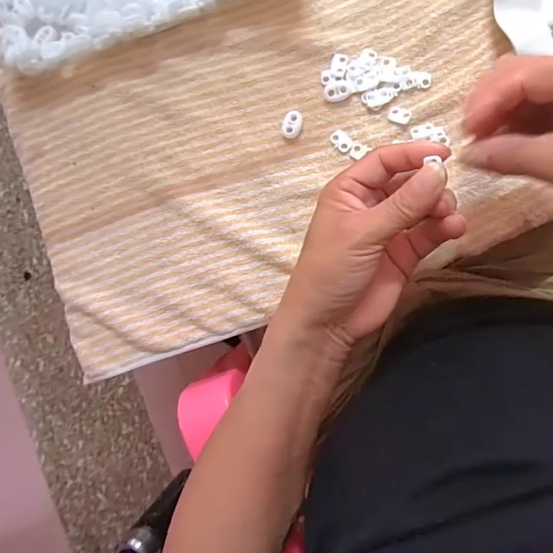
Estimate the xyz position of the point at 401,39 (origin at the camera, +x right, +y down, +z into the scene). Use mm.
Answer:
(102, -193, 331)

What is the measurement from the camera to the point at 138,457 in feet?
3.062

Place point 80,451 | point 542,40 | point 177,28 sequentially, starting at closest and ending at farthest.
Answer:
point 542,40, point 177,28, point 80,451

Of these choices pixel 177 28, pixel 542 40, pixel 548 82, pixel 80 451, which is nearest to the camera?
pixel 548 82

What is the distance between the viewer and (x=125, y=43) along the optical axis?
14.13 inches

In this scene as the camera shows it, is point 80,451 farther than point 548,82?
Yes

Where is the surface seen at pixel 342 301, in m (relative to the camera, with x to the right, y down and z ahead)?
(0.040, 0.014, 0.261)

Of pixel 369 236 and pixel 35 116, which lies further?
pixel 35 116

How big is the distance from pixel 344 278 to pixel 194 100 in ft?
0.714

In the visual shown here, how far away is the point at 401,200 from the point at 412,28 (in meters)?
0.182

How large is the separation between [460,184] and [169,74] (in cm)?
26.0

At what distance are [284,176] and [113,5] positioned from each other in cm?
19.7

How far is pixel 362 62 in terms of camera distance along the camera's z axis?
336mm

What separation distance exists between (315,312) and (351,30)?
0.237 meters

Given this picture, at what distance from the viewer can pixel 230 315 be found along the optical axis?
367 mm

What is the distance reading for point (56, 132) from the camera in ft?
1.304

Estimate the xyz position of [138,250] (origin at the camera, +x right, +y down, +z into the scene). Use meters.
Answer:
(-0.113, -0.024, 0.381)

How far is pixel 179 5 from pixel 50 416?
0.847 m

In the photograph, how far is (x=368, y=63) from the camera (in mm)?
335

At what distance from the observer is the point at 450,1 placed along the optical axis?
0.319 metres

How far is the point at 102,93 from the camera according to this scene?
0.386m

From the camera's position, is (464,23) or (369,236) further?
(464,23)

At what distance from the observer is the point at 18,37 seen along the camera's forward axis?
371mm
